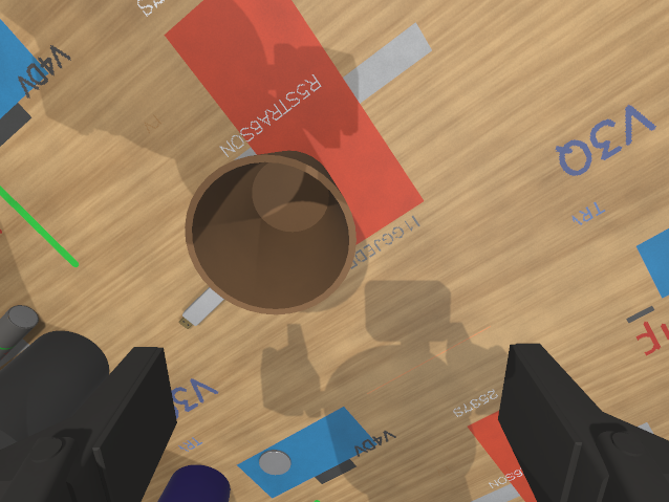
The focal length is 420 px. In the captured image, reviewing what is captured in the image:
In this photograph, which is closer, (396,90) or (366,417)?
(396,90)

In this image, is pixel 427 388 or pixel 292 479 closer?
pixel 427 388

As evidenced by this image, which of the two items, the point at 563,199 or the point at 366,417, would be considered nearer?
the point at 563,199

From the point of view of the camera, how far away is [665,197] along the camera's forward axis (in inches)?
9.71

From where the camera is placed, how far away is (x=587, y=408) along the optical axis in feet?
0.27

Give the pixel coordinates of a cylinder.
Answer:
(35, 390)

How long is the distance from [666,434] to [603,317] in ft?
0.40

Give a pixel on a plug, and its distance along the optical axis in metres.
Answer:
(200, 308), 0.276 metres

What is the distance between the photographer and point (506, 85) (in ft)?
0.74

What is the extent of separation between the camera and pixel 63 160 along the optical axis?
24.6 cm

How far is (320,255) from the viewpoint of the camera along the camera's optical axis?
219 mm

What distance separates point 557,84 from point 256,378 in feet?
0.86

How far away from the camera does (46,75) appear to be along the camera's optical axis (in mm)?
228

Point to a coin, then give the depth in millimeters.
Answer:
(275, 462), 332 millimeters

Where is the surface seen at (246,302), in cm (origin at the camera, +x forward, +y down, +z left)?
(19.4, 2.3, 4.0)

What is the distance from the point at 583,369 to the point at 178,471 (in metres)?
0.31

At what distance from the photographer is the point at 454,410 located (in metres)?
0.31

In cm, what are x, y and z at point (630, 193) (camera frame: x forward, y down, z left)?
(24.6, -3.4, -17.4)

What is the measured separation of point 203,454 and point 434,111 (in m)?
0.30

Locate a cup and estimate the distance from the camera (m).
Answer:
(271, 233), 0.248 m

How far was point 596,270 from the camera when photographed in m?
0.27
